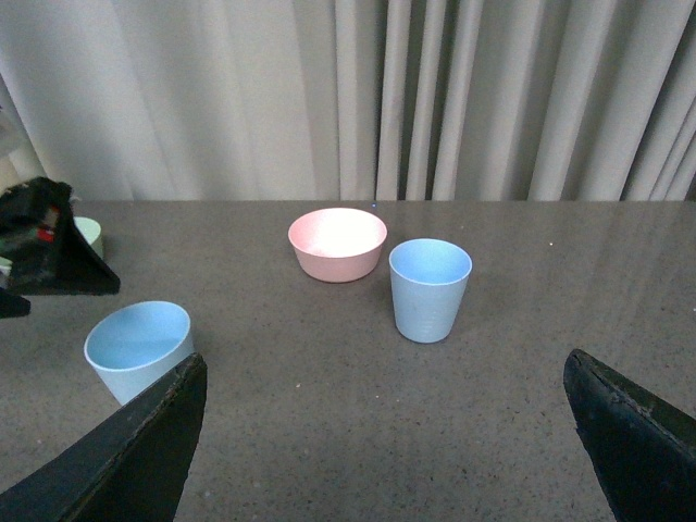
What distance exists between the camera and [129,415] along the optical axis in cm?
7.6

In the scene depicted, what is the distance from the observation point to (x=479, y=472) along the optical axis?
0.319 meters

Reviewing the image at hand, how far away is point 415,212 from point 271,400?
16.31 inches

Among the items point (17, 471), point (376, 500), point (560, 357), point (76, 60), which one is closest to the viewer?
point (376, 500)

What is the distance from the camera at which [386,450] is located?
335 mm

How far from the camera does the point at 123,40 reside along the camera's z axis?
60.2 cm

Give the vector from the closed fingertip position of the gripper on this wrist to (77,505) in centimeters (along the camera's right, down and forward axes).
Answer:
(-4.5, 1.0, -4.2)

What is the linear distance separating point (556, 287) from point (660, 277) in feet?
0.452

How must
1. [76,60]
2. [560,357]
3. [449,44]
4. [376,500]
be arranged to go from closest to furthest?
[376,500] < [560,357] < [449,44] < [76,60]

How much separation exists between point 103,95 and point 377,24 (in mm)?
425

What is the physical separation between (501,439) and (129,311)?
0.322 metres

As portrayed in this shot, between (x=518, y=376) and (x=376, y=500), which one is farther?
(x=518, y=376)

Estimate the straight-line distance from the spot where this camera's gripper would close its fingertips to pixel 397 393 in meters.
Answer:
0.298

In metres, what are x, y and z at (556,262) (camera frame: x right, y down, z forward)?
(0.270, -0.005, 0.559)

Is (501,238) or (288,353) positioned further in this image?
(501,238)

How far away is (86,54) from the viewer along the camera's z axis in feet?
2.034

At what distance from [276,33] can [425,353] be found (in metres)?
0.468

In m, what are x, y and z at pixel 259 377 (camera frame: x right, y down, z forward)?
(-0.082, 0.103, 0.400)

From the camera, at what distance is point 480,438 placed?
0.342 metres

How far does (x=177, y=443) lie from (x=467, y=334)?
0.395m

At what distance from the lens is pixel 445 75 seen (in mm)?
606

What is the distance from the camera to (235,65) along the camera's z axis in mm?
619

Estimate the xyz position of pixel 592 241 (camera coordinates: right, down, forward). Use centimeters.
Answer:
(34.2, -3.4, 60.4)

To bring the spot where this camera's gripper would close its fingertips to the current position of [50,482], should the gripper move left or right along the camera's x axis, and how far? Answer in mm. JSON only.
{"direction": "left", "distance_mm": 51}

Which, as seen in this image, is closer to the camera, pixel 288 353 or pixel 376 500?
pixel 376 500

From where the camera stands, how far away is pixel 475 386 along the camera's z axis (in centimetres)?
38.7

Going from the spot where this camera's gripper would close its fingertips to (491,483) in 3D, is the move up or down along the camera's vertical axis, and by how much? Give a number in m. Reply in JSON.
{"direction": "down", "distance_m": 0.135}
